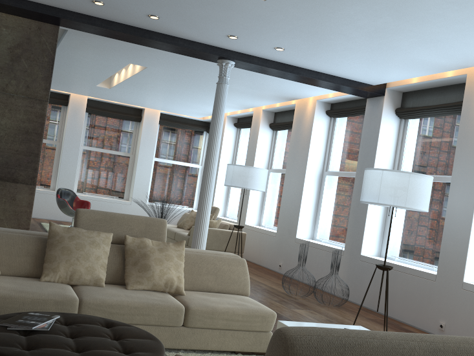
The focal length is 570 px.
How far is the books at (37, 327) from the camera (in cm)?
321.9
